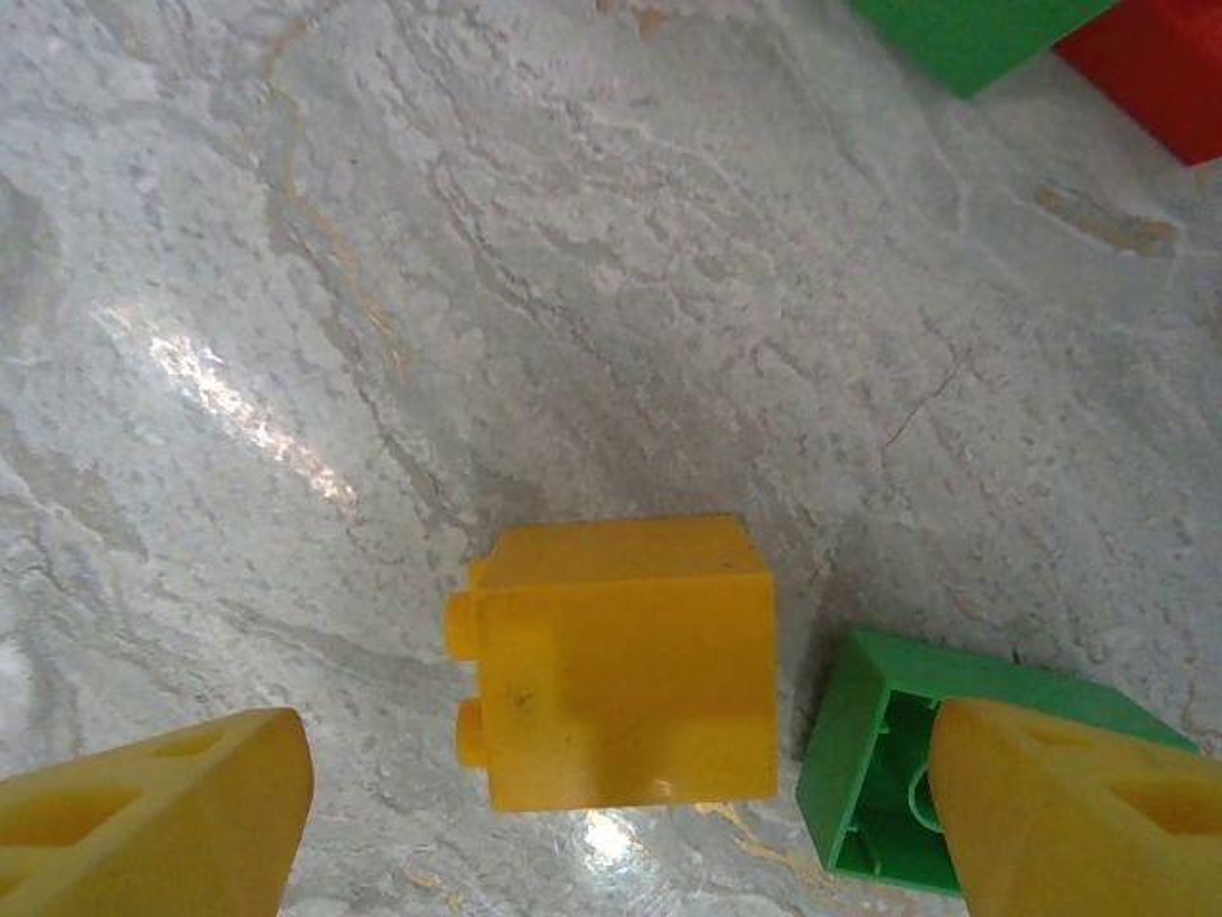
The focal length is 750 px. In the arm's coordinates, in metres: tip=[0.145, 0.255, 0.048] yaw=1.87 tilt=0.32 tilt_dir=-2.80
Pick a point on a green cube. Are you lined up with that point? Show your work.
Green cube: at (875, 707)
Spot straight below the gripper: (622, 727)
Gap right in the picture: about 0.037 m
Gap up in the picture: about -0.003 m
Picture right, in the arm's axes = (cos(yaw), sin(yaw)) = (cos(1.87), sin(1.87)) = (-0.295, 0.956)
Picture up, in the arm's axes = (-sin(yaw), cos(yaw)) = (-0.956, -0.295)
Move = gap right * picture right + gap up * picture up = 0.037 * (-0.295, 0.956) + (-0.003) * (-0.956, -0.295) = (-0.008, 0.036) m
Goal = tip + move = (0.145, 0.255) + (-0.008, 0.036) = (0.137, 0.291) m
Distance to move = sqrt((-0.008)^2 + 0.036^2) = 0.037 m
Lined up (within 0.02 m)? 0.037 >= 0.02, so no
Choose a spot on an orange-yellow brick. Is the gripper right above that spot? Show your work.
Orange-yellow brick: at (621, 639)
Spot straight below the gripper: (622, 727)
Gap right in the picture: about 0.001 m
Gap up in the picture: about 0.012 m
Picture right, in the arm's axes = (cos(yaw), sin(yaw)) = (cos(1.87), sin(1.87)) = (-0.295, 0.956)
Picture up, in the arm's axes = (-sin(yaw), cos(yaw)) = (-0.956, -0.295)
Move = gap right * picture right + gap up * picture up = 0.001 * (-0.295, 0.956) + 0.012 * (-0.956, -0.295) = (-0.012, -0.003) m
Goal = tip + move = (0.145, 0.255) + (-0.012, -0.003) = (0.133, 0.252) m
Distance to move = sqrt((-0.012)^2 + (-0.003)^2) = 0.012 m
Lined up (within 0.02 m)? 0.012 < 0.02, so yes
